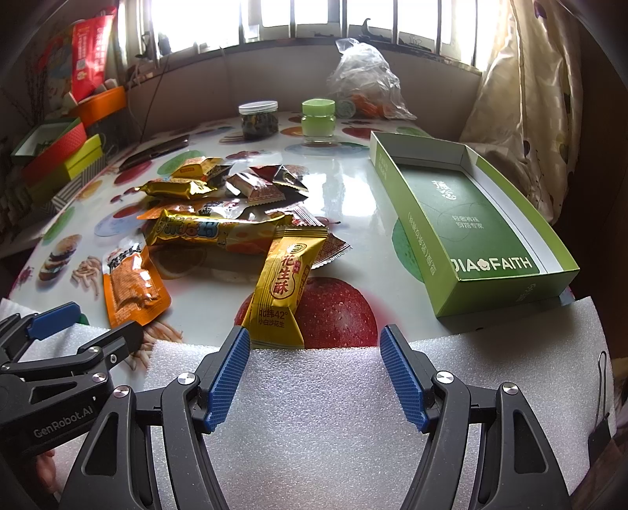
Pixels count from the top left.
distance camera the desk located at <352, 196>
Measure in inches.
8.8
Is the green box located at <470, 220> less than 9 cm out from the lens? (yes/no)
no
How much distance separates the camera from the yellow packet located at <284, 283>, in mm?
128
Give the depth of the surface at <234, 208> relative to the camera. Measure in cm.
20.2
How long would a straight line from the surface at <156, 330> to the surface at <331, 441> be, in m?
0.122
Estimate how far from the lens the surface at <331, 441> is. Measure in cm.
8.6
